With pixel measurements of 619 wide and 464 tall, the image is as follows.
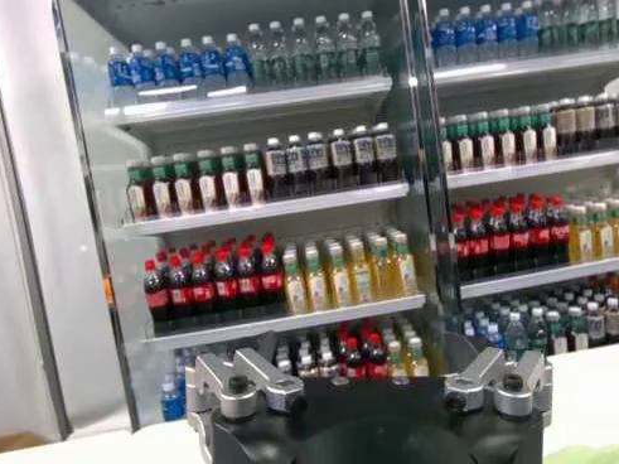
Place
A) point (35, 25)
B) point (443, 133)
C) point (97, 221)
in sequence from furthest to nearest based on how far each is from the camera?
1. point (35, 25)
2. point (443, 133)
3. point (97, 221)

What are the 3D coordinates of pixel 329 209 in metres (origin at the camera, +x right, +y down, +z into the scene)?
(0.080, -0.083, 1.586)

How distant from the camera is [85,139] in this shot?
3.810 feet

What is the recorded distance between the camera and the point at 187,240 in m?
1.60

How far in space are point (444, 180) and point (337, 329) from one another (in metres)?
0.63

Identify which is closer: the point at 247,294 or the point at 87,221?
the point at 247,294

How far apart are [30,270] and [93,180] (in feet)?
3.11

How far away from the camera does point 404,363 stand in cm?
133.5

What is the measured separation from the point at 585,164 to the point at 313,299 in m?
0.99

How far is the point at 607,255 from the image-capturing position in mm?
1334

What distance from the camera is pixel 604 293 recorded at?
4.672 feet

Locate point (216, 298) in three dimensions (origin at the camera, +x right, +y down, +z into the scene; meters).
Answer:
(-0.288, 0.207, 1.317)

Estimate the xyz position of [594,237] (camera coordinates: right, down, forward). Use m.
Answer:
(0.963, 0.019, 1.335)

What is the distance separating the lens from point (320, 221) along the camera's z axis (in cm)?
159.7

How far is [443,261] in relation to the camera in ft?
3.98

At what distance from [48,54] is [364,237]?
62.37 inches

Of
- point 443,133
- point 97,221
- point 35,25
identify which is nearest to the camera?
point 97,221

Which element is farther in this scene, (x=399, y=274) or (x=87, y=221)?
(x=87, y=221)

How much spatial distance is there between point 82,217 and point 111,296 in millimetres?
866

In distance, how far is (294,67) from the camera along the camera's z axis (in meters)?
1.35

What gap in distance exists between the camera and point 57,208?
6.204 ft

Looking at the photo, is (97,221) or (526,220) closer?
(97,221)

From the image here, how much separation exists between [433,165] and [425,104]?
17.8cm
